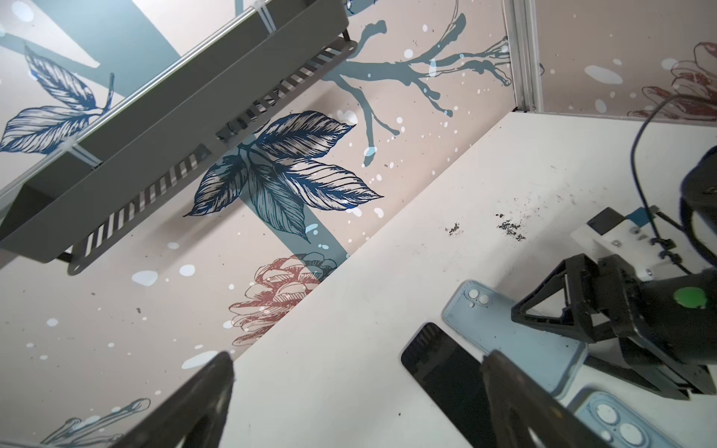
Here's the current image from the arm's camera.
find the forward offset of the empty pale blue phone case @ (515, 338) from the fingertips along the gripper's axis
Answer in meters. The empty pale blue phone case @ (515, 338) is 0.155 m ahead.
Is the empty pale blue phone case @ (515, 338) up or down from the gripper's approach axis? To aim directly at the empty pale blue phone case @ (515, 338), the end effector must shift, in its own frame, down.
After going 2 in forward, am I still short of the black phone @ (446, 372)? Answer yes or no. yes
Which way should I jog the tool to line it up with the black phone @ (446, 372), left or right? Should be right.
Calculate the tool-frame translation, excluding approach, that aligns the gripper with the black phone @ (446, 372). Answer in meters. To center the black phone @ (446, 372) on the tool axis, the gripper moves 0.115 m right and 0.221 m down.
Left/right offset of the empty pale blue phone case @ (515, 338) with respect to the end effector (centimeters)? 19.9 cm right, approximately.
